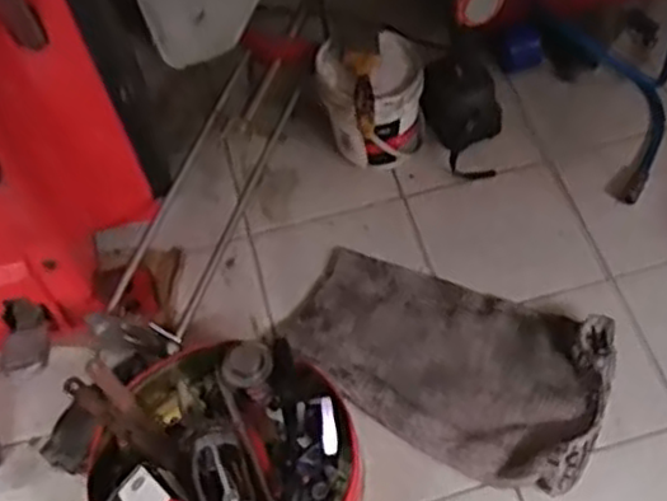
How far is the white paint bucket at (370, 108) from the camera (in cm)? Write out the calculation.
Edge pixels: (382, 30), (381, 168)
Actual size: about 17.0 cm
Size in pixels = sqrt((382 - 381)^2 + (168 - 30)^2) = 138 px
Focal length: about 850 px
Distance = focal length * actual size / size in pixels = 850 * 17.0 / 138 = 104.7 cm
